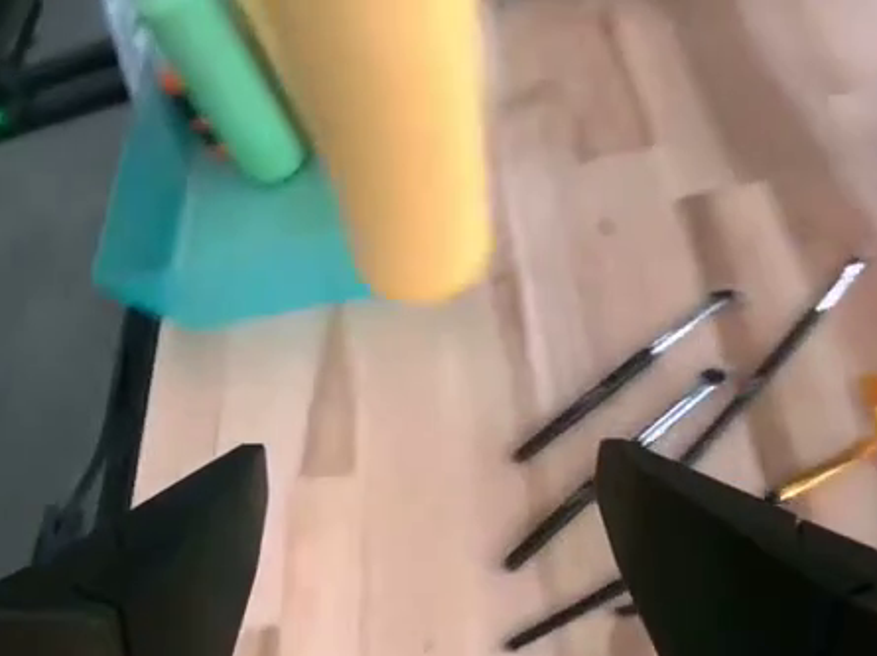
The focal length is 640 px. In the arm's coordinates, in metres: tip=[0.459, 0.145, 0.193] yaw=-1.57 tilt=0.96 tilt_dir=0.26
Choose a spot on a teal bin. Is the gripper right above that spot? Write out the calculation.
Teal bin: at (202, 237)
Spot straight below the gripper: (572, 630)
Gap right in the image ≈ -0.208 m
Gap up in the image ≈ 0.258 m
Image right, in the arm's axes = (cos(yaw), sin(yaw)) = (cos(-1.57), sin(-1.57)) = (0.001, -1.000)
Image up, in the arm's axes = (-sin(yaw), cos(yaw)) = (1.000, 0.001)
Move = gap right · image right + gap up · image up = -0.208 · (0.001, -1.000) + 0.258 · (1.000, 0.001) = (0.258, 0.208) m
Target = tip + move = (0.459, 0.145) + (0.258, 0.208) = (0.717, 0.353) m
Length of the move = √(0.258² + 0.208²) = 0.331 m
Lined up (within 0.02 m)? 0.331 ≥ 0.02, so no
